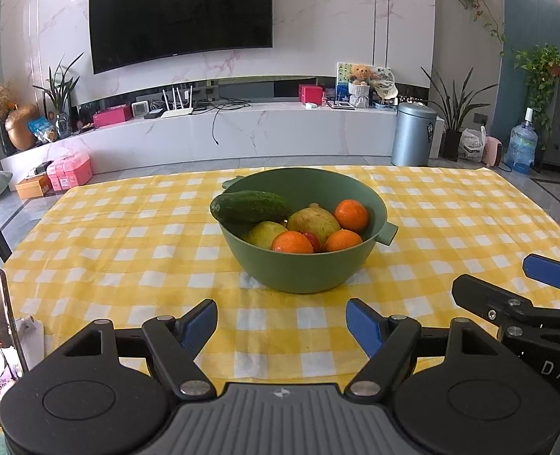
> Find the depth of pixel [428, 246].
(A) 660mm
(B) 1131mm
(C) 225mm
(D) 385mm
(D) 385mm
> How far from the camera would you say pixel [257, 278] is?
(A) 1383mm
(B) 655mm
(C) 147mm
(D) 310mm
(D) 310mm
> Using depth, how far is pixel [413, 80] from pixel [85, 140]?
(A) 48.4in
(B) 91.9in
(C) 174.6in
(B) 91.9in
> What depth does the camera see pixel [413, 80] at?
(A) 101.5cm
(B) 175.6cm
(B) 175.6cm
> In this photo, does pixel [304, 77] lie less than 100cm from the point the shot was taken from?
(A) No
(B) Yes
(A) No
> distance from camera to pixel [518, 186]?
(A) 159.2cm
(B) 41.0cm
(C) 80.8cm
(A) 159.2cm
